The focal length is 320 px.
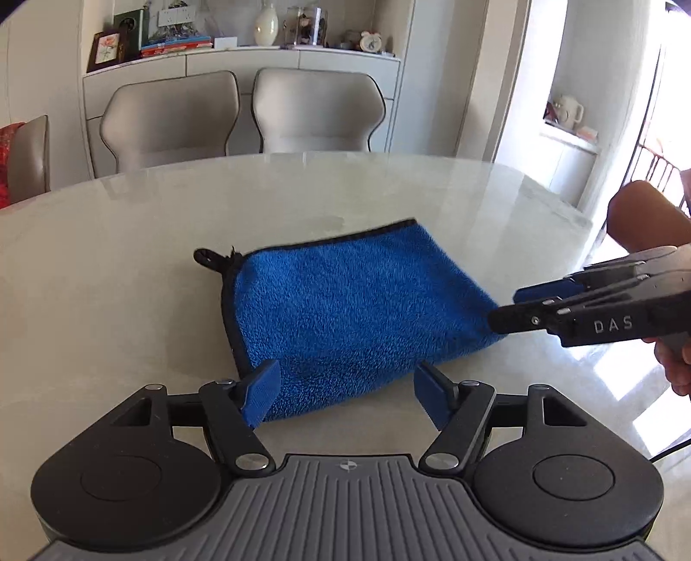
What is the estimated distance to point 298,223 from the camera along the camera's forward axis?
1.112 ft

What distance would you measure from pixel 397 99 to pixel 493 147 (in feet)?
1.57

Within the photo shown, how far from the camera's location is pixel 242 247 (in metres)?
0.30

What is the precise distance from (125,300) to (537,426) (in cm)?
28.3

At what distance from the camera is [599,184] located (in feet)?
5.49

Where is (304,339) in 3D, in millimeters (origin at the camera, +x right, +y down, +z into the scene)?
(-26, 29, 197)

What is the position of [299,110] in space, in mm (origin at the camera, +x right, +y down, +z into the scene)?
(-161, -605, 950)

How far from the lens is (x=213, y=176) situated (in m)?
0.41

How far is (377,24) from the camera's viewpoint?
3.783ft

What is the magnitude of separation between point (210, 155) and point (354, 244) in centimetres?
84.8

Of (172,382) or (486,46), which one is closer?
(172,382)

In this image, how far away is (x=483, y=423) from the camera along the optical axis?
0.07 m

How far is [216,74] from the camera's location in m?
0.79

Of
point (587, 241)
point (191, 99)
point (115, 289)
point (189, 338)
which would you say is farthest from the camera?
point (191, 99)

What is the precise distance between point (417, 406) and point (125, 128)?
1.07 m

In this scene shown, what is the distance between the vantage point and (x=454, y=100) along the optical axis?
4.198ft

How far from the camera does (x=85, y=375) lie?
16.6 cm

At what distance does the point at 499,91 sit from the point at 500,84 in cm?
3.3

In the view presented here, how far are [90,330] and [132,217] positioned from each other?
17.9 cm

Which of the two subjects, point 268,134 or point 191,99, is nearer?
point 191,99

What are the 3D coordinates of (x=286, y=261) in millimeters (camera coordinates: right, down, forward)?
(-47, -24, 249)

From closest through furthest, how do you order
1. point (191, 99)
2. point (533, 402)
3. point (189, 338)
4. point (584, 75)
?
point (533, 402)
point (189, 338)
point (191, 99)
point (584, 75)
